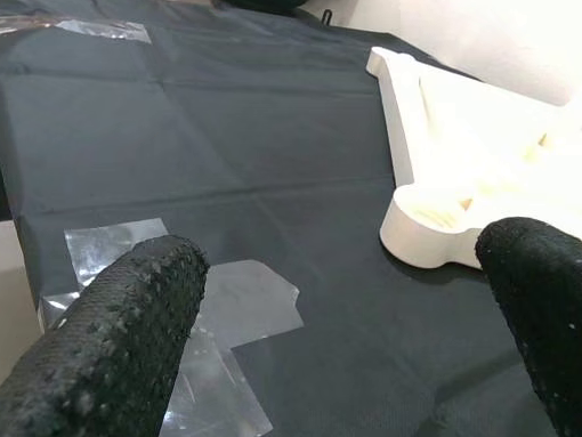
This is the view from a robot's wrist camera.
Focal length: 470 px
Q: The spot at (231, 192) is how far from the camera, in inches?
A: 12.9
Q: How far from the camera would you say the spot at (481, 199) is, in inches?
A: 14.5
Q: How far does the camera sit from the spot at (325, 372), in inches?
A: 8.7
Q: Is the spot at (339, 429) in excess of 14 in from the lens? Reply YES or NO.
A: NO.
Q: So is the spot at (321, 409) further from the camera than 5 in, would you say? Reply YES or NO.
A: YES.
